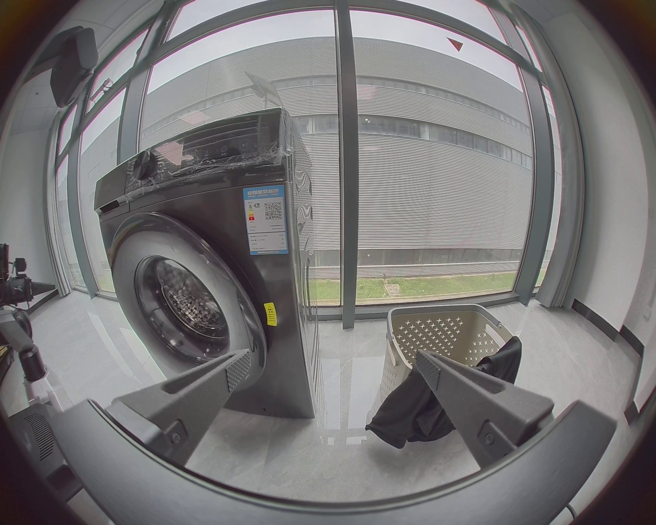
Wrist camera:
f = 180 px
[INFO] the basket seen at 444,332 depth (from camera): 56 centimeters.
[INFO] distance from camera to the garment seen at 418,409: 30 centimeters.
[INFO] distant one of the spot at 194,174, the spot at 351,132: The spot at 351,132.
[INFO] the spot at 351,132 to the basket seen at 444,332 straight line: 87 centimeters.
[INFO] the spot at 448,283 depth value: 104 centimeters.
